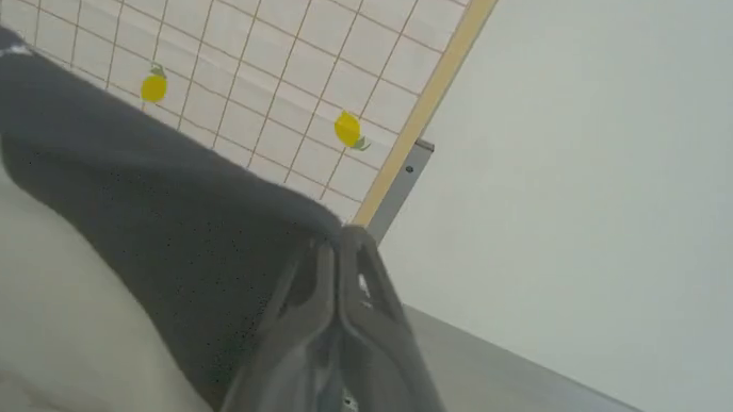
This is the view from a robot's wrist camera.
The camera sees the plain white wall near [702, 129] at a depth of 70.9 cm.
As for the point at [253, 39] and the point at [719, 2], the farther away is the point at [719, 2].
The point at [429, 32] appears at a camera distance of 51.5 cm.
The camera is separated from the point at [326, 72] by 54.7 cm.
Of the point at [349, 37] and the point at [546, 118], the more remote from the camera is the point at [546, 118].
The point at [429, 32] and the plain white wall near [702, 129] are 42.4 cm apart.
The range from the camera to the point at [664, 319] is 86.1 cm.
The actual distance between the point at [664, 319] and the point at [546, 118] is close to 39.4 cm.
